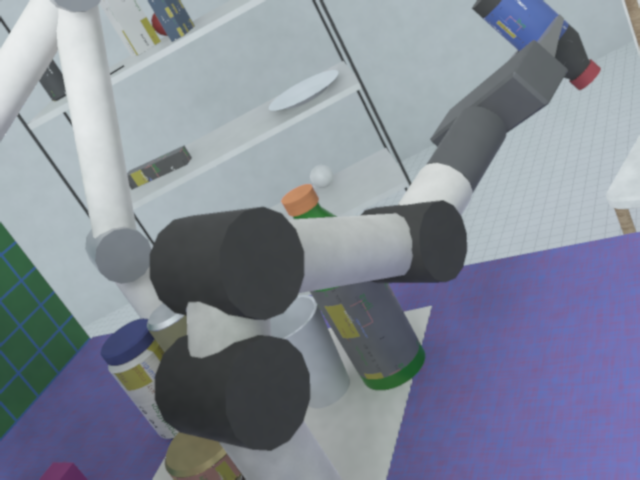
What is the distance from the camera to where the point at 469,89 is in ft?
11.550

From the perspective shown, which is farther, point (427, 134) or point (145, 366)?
point (427, 134)

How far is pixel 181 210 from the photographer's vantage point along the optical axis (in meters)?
3.599

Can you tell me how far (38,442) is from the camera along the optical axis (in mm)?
925

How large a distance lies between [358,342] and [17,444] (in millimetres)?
543

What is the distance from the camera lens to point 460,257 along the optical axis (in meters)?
0.592

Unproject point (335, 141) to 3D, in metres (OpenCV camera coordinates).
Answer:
(0.075, -0.476, 3.548)

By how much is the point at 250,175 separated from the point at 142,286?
274.3 cm

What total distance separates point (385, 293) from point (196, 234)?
269 mm

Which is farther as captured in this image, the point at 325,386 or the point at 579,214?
the point at 579,214

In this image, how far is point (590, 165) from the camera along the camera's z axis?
271.4 cm

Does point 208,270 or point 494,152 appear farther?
point 494,152

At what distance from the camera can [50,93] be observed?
1.858 metres

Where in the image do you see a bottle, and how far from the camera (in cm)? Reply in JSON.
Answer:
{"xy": [532, 25], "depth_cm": 71.3}

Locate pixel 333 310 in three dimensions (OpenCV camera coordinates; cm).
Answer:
(1.2, 6.2, 64.5)

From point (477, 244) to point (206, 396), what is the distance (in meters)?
2.304

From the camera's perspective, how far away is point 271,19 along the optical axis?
329.4 centimetres

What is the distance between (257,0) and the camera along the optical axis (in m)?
1.667
